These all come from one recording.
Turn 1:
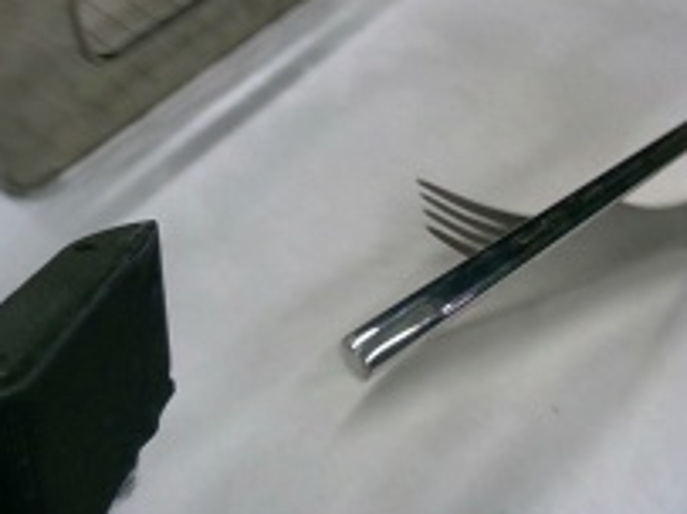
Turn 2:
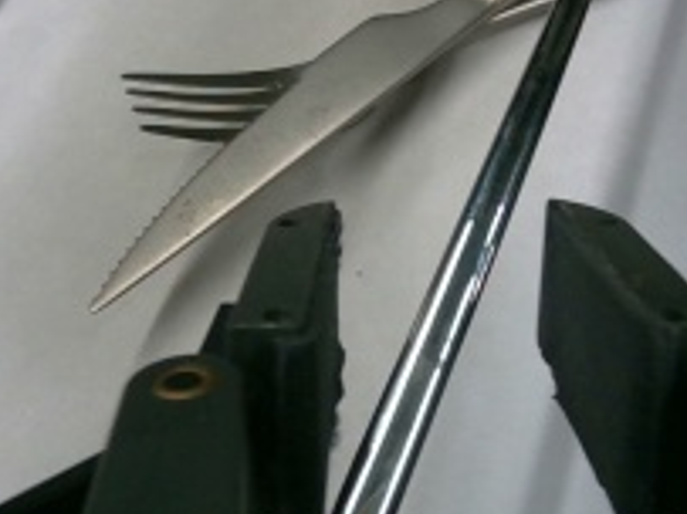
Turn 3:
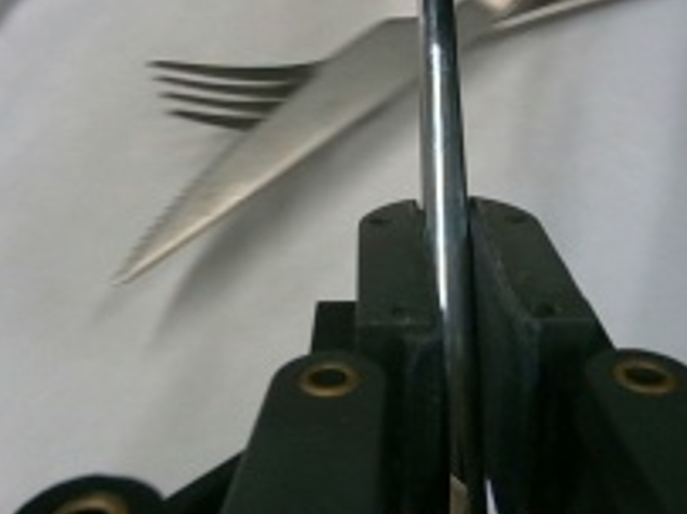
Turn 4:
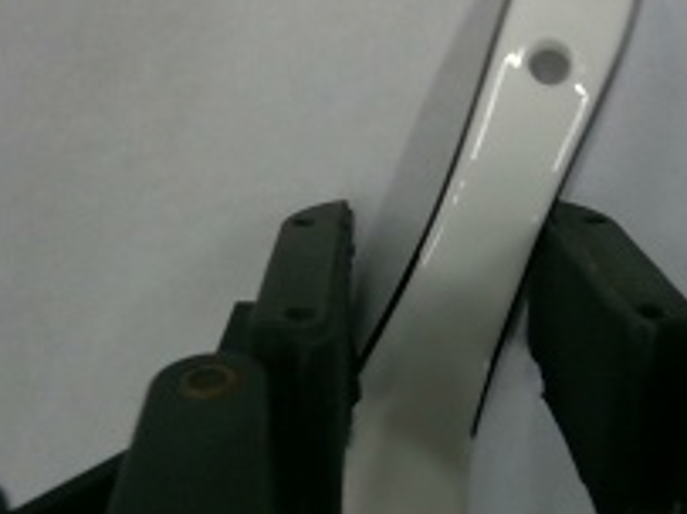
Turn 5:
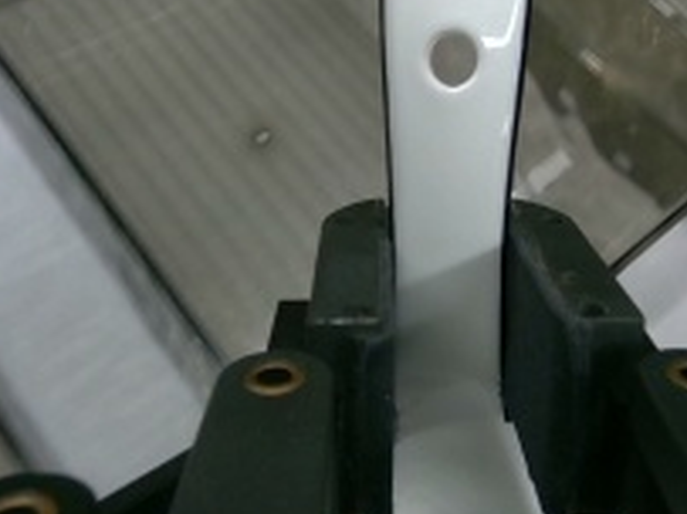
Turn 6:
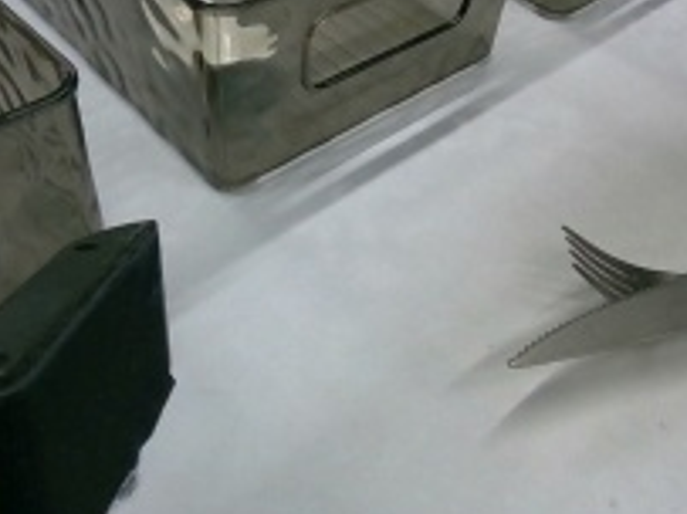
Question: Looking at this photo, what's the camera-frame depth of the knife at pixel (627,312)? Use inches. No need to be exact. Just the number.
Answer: 9

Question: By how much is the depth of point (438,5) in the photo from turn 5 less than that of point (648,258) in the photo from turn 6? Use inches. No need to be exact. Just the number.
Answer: 7

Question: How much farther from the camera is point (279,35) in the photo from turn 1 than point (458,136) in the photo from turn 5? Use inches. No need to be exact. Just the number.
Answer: 7

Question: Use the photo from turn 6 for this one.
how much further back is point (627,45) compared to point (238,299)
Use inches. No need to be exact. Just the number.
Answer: 4

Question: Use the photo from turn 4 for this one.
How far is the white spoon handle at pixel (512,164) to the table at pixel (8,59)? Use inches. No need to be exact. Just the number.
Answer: 3

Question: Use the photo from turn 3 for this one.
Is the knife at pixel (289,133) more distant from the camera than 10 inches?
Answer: no

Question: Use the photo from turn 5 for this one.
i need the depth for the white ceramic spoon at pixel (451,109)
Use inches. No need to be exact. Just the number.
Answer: 3

